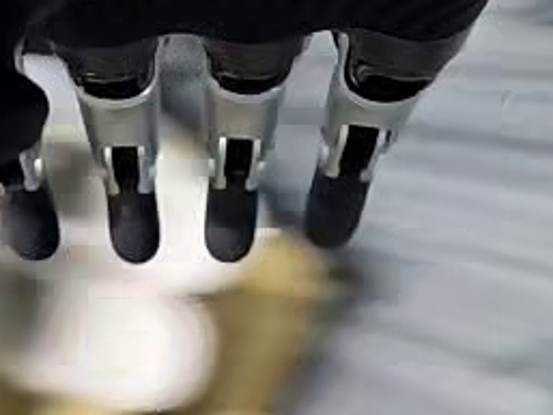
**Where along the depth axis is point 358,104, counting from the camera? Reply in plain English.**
Approximately 14.0 centimeters.

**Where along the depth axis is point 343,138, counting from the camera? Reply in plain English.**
Approximately 15.2 centimeters.

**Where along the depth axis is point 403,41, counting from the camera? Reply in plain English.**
Approximately 10.8 centimeters.

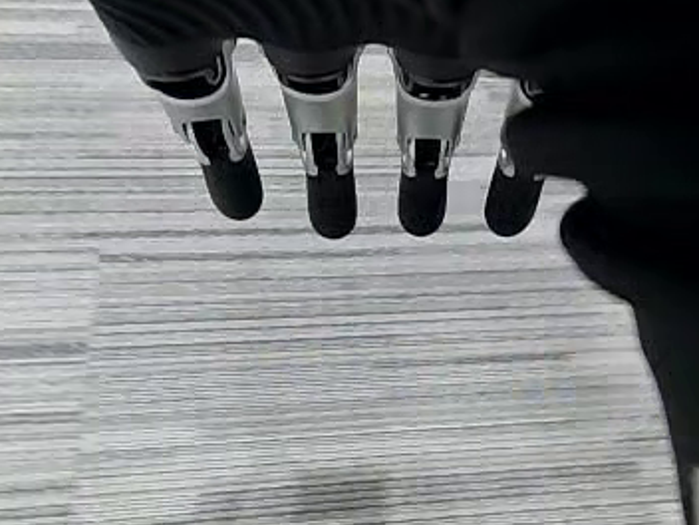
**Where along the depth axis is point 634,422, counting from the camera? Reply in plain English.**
Approximately 59.8 centimeters.

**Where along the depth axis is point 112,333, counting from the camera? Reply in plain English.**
Approximately 60.8 centimeters.

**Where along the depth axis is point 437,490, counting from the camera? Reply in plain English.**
Approximately 54.8 centimeters.

